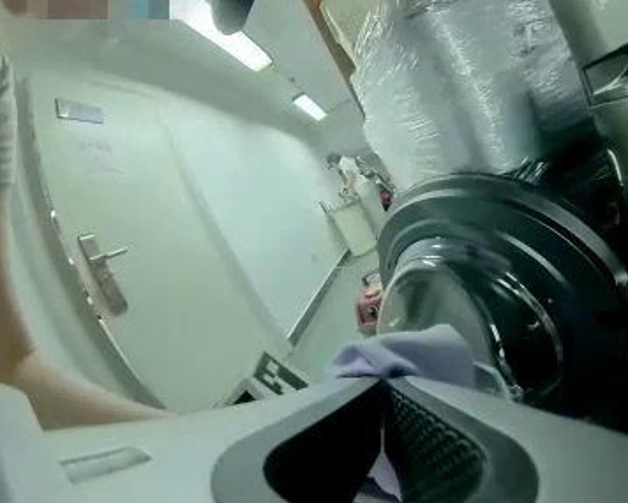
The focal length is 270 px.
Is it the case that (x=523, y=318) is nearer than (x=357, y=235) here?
Yes

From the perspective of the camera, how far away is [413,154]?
47.8 cm

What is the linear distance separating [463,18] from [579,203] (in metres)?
0.352

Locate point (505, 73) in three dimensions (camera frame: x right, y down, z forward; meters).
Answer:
(0.270, -0.278, 0.286)

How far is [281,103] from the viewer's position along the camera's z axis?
12.376 feet

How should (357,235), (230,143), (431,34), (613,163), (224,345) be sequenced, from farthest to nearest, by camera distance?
(357,235)
(230,143)
(224,345)
(431,34)
(613,163)

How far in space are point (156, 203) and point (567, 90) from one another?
1.733m

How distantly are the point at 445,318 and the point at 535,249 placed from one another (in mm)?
143

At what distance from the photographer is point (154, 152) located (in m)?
1.559

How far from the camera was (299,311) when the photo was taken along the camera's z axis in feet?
7.578

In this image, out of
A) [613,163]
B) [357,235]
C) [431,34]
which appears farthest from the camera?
[357,235]

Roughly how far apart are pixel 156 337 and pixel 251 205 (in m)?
1.459

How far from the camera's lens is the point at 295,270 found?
257.5 centimetres

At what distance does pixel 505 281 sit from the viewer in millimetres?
251

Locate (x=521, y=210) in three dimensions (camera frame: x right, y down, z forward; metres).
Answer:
(0.213, -0.044, 0.221)

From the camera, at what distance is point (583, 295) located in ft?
0.612

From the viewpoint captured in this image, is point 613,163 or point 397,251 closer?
point 613,163

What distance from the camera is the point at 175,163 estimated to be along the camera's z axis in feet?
5.611

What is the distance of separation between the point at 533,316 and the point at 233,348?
1.542 metres

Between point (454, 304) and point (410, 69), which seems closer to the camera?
point (454, 304)

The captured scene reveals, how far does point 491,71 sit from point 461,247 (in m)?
0.285

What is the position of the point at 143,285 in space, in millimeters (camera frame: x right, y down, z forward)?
(-787, 149, 1195)

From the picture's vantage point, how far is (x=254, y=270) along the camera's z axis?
2038mm
